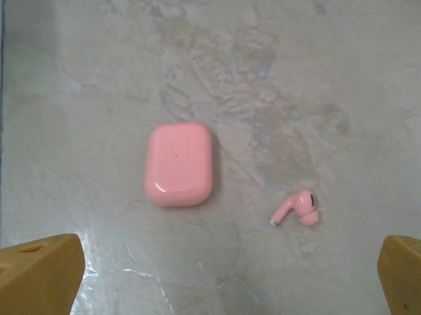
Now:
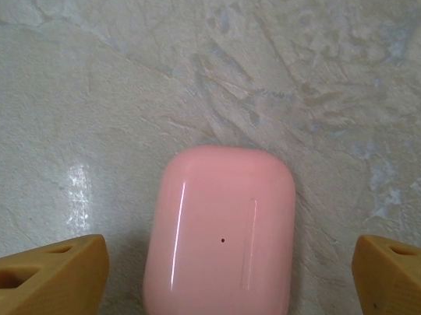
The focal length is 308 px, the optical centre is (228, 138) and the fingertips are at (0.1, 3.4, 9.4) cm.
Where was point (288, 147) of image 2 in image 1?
[210, 124]
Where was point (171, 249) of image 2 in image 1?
[153, 163]
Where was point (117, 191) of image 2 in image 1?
[127, 156]
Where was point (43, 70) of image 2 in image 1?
[84, 109]
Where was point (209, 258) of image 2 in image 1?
[170, 163]
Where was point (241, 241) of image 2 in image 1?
[185, 155]
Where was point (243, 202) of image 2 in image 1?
[185, 141]
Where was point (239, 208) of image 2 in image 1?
[183, 143]
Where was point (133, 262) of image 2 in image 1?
[138, 184]
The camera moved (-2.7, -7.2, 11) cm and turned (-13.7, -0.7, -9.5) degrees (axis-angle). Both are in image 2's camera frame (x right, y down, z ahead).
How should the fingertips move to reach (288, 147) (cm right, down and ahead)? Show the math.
In image 1: (210, 124)
Lens distortion: small
Without the rotation = (210, 124) rotated by (13.7, 0.7, 9.5) degrees = (222, 46)
Shift in y = 46 - 147 = -101 px
Pixels from centre = 46 - 138 = -92 px
Depth = (focal length * move down - pixels from centre * move ahead) / shift = (308 * (-7.2) - (-92) * 11) / (-101) = (-2217.6 - (-1012)) / (-101) = -1205.6 / (-101) = 11.9 cm
Right of the camera = (x - centre x) * depth / focal length = (288 - 228) * 11.9 / 308 = 2.3 cm
Down from the camera = (y - centre y) * depth / focal length = (147 - 138) * 11.9 / 308 = 0.3 cm
Offset = (right, down, depth) - fingertips = (2.3, 0.3, 11.9) - (0.1, 3.4, 9.4) = (2.2, -3.1, 2.5) cm
Between the fingers? no
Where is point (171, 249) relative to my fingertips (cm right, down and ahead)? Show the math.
In image 1: (153, 163)
Lens distortion: small
Without the rotation = (153, 163) rotated by (13.7, 0.7, 9.5) degrees = (159, 77)
Shift in y = 77 - 249 = -172 px
Pixels from centre = 77 - 138 = -61 px
Depth = (focal length * move down - pixels from centre * move ahead) / shift = (308 * (-7.2) - (-61) * 11) / (-172) = (-2217.6 - (-671)) / (-172) = -1546.6 / (-172) = 9.0 cm
Right of the camera = (x - centre x) * depth / focal length = (171 - 228) * 9.0 / 308 = -1.7 cm
Down from the camera = (y - centre y) * depth / focal length = (249 - 138) * 9.0 / 308 = 3.2 cm
Offset = (right, down, depth) - fingertips = (-1.7, 3.2, 9.0) - (0.1, 3.4, 9.4) = (-1.8, -0.2, -0.4) cm
Between the fingers? yes
